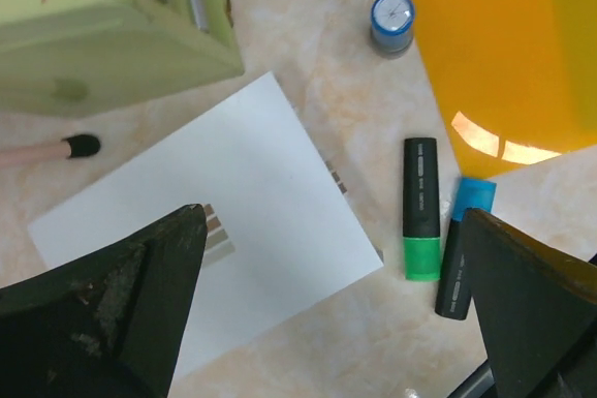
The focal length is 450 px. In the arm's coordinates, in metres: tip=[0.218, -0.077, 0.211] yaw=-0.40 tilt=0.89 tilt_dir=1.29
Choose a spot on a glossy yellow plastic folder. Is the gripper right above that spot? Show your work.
Glossy yellow plastic folder: pixel (588, 12)
Spot straight below the gripper: (367, 190)
Offset right in the picture ~ 0.160 m
Offset up in the picture ~ 0.130 m
Picture right, in the arm's axes = (cos(yaw), sin(yaw)) = (cos(-0.40), sin(-0.40)) = (0.921, -0.389)
Picture up, in the arm's axes = (-sin(yaw), cos(yaw)) = (0.389, 0.921)
Move = offset right * picture right + offset up * picture up = 0.160 * (0.921, -0.389) + 0.130 * (0.389, 0.921) = (0.198, 0.057) m
New position = tip + move = (0.218, -0.077) + (0.198, 0.057) = (0.416, -0.020) m
Distance to move = sqrt(0.198**2 + 0.057**2) = 0.206 m
Lined up (within 0.02 m)? 0.206 >= 0.02, so no
